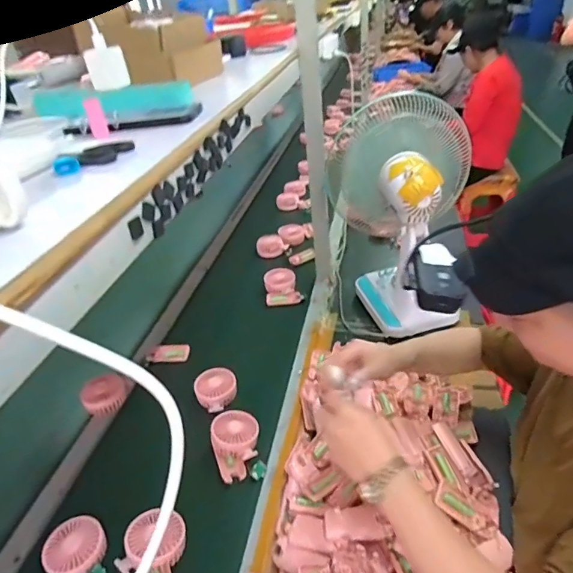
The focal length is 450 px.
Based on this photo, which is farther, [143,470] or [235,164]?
[235,164]

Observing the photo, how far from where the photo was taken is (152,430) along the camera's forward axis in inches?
41.71

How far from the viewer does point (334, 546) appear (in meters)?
0.64

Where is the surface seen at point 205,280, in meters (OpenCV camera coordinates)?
(-0.274, -0.021, 1.528)

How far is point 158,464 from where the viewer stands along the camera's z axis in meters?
1.03

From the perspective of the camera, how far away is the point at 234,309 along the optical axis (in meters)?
1.36

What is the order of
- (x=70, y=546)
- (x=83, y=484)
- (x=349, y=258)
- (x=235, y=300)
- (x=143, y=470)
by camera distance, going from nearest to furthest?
(x=70, y=546) < (x=83, y=484) < (x=143, y=470) < (x=235, y=300) < (x=349, y=258)

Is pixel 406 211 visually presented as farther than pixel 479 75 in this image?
No

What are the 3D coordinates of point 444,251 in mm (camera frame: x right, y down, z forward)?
(184, -40, 529)

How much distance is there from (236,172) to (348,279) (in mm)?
1439

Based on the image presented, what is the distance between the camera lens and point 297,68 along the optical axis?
1.06 meters

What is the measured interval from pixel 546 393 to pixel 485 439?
10.79 inches

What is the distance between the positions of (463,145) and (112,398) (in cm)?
98.9

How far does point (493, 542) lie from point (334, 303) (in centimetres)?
72.0

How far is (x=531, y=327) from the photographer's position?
470 mm

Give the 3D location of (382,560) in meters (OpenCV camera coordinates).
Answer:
(0.135, 0.382, 0.633)

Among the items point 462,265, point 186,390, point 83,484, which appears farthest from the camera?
point 186,390

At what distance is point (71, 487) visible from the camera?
867 mm

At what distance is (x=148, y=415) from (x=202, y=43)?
799 millimetres

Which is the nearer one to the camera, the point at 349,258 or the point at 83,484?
the point at 83,484

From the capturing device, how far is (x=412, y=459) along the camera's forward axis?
0.75m

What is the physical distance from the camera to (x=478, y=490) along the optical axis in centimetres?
75.2

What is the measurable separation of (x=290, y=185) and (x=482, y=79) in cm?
130.8
